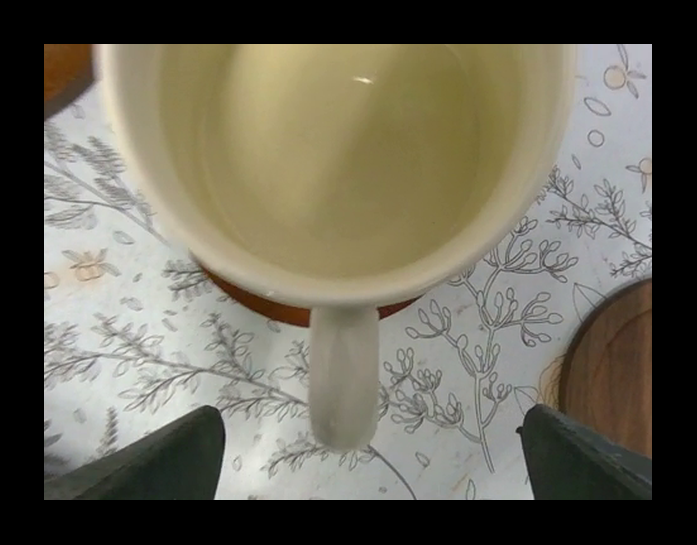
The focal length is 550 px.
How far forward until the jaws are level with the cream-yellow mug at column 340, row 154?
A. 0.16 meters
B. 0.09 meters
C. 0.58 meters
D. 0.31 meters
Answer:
B
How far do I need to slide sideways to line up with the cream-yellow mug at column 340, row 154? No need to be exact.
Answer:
0.01 meters left
